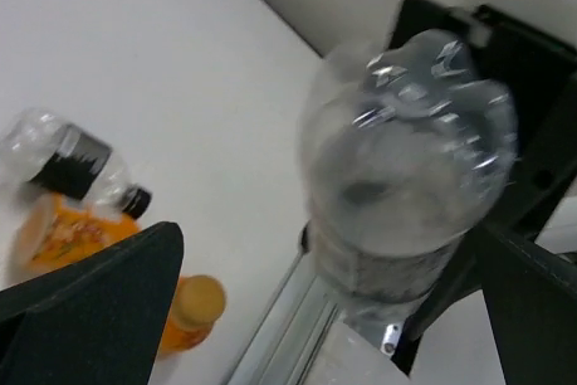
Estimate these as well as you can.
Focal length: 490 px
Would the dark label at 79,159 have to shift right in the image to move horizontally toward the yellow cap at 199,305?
yes
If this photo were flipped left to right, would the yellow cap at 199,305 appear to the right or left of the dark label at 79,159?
left
